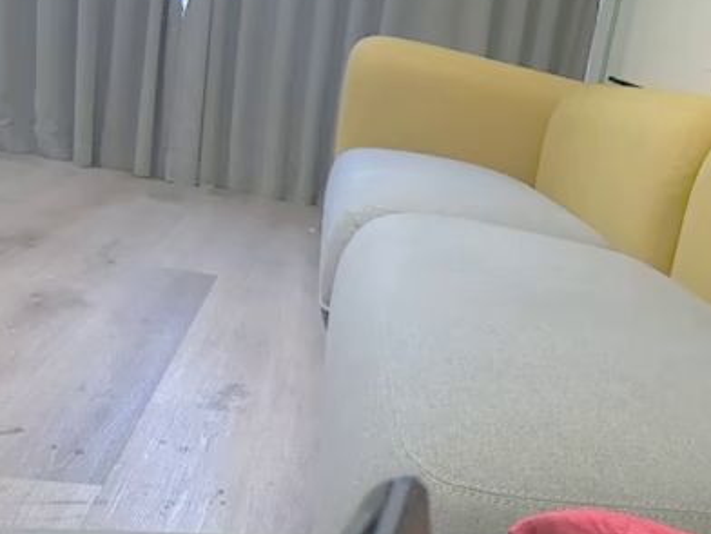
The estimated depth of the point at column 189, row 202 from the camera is 3.26m.
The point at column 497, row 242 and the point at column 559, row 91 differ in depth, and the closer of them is the point at column 497, row 242.
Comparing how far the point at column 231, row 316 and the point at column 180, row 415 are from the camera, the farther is the point at column 231, row 316.
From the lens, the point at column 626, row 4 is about 3.22m away.
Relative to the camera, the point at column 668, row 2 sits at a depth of 2.79m.
